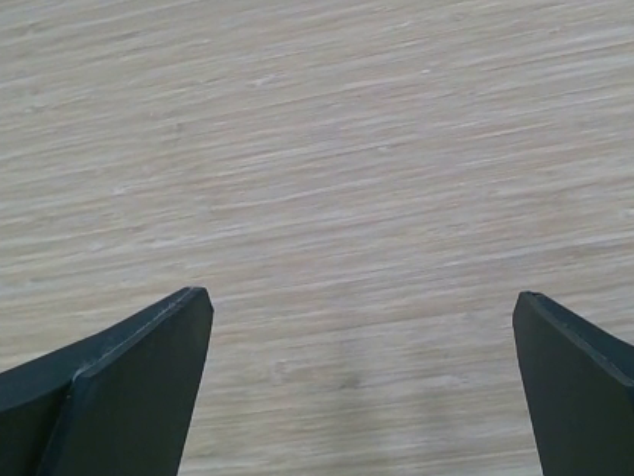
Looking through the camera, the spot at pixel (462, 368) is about 25.6 centimetres away.
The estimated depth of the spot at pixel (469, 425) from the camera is 24.4 centimetres.
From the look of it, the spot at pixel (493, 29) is 33.9 centimetres from the camera.
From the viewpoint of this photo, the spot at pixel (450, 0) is 35.8 centimetres away.
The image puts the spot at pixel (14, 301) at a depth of 33.8 centimetres.
